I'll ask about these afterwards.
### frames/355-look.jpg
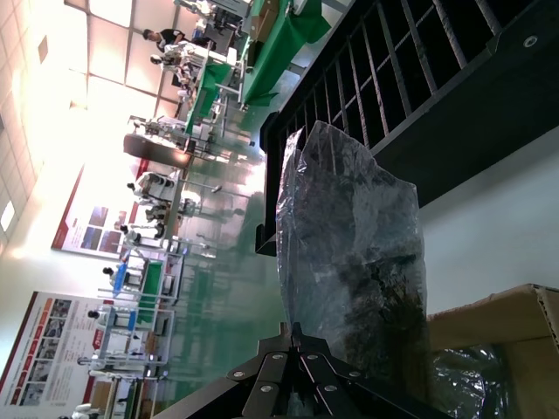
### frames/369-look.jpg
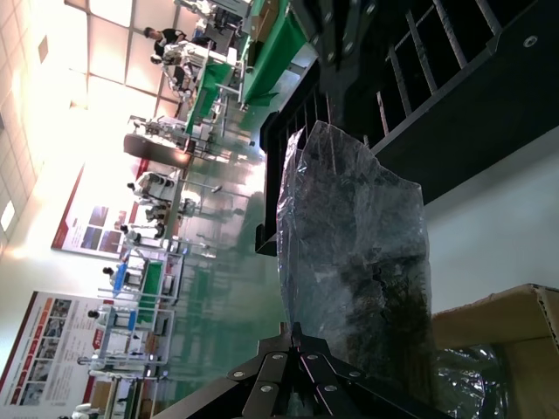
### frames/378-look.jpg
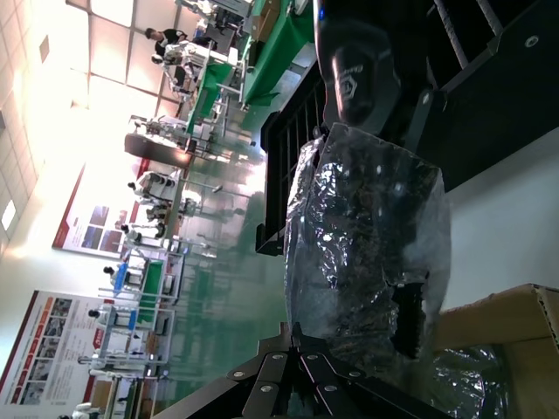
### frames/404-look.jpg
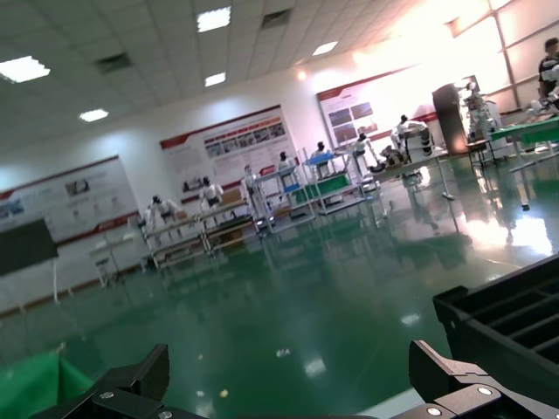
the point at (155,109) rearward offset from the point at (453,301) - 22 ft
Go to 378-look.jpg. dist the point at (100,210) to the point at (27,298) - 7 ft
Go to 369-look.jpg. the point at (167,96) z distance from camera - 25 ft
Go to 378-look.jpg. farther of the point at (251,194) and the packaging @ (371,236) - the point at (251,194)
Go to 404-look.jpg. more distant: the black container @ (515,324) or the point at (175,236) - the point at (175,236)
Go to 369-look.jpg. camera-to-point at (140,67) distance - 23 ft
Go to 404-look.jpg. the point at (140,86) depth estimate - 20 ft
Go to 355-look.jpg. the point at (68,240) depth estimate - 22 ft
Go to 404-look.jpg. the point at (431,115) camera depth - 24 ft
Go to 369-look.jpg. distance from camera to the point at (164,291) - 20 ft
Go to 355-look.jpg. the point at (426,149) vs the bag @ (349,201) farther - the point at (426,149)
